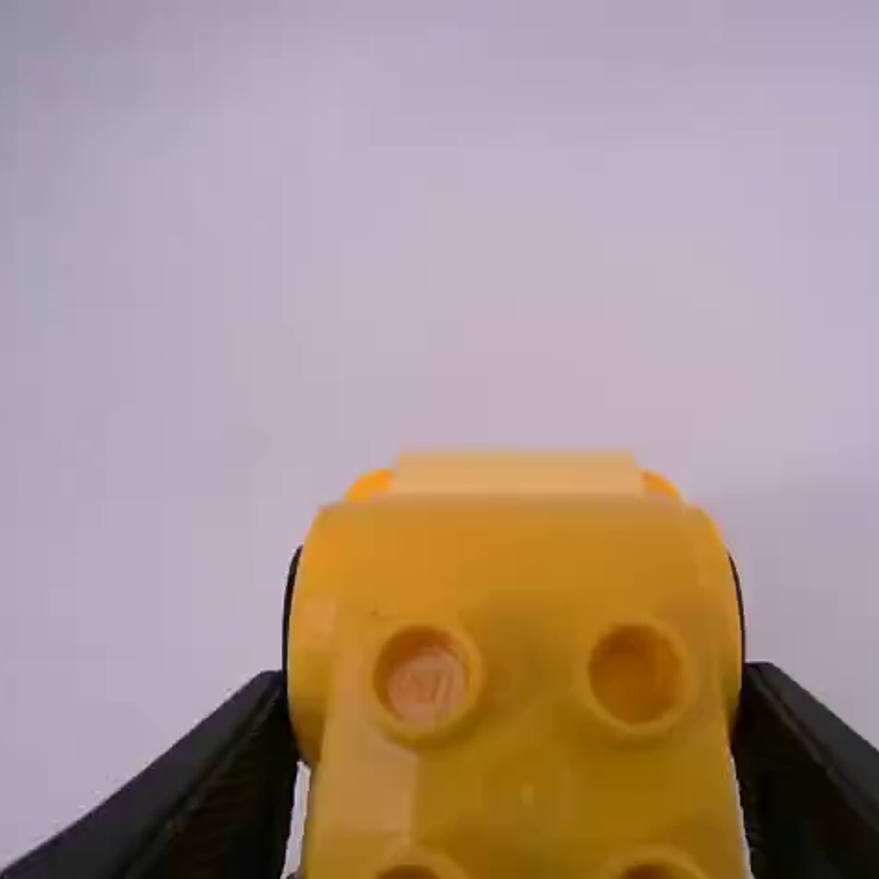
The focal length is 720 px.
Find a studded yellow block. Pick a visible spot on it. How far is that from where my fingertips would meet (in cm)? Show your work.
Where the fingertips would meet: pixel (523, 711), depth ~ 9.5 cm
Studded yellow block: pixel (513, 623), depth ~ 6.8 cm
Ahead = object depth - fingertip depth = 6.8 - 9.5 = -2.7 cm
Right of the fingertips ~ -0.1 cm
Down from the fingertips ~ -1.8 cm
Total distance = sqrt(ahead**2 + right**2 + down**2) = sqrt((-2.7)**2 + (-0.1)**2 + (-1.8)**2) = 3.2 cm
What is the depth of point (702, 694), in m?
0.067
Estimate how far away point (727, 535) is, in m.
0.192
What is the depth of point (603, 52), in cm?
25.4
